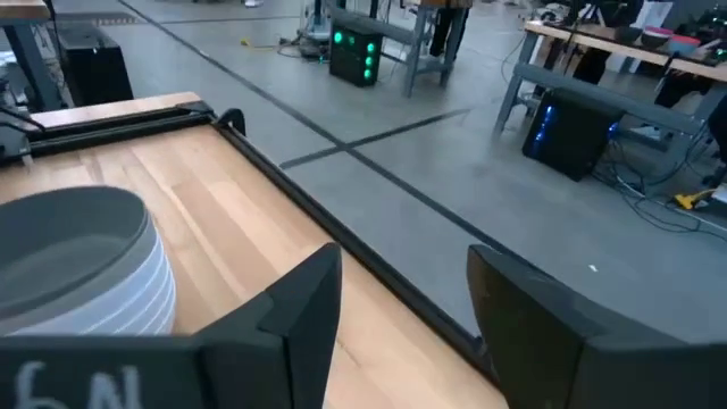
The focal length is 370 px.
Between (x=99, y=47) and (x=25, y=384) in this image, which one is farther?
(x=99, y=47)

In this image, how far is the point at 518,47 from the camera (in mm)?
4999

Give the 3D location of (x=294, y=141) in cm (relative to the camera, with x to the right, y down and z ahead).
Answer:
(-46.1, -43.2, 253.8)

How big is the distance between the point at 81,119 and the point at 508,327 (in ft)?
2.93

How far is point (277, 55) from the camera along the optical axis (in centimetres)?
402.1

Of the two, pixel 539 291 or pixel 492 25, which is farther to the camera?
pixel 492 25

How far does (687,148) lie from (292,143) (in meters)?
2.59

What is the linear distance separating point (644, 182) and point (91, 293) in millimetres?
3158

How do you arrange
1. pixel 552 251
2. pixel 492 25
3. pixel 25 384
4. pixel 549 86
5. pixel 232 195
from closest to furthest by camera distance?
pixel 25 384
pixel 232 195
pixel 552 251
pixel 549 86
pixel 492 25

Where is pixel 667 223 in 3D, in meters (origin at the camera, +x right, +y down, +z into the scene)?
(1.886, 0.118, 2.248)

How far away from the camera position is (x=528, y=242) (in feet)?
6.40

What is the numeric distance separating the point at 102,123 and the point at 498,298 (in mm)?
841

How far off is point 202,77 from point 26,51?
1393mm

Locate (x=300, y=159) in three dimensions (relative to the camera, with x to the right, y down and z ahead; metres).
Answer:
(-0.392, -0.285, 2.358)

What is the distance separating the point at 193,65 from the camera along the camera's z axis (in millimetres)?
3461

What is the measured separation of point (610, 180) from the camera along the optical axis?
255.8 cm

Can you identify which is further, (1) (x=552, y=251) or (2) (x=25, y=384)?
(1) (x=552, y=251)

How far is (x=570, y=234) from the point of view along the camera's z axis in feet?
6.71

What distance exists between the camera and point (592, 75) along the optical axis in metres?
2.64

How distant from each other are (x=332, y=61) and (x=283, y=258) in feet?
11.27

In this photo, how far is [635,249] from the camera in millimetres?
2009

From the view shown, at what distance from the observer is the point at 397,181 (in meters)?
2.29

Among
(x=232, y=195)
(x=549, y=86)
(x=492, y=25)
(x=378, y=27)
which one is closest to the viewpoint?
(x=232, y=195)
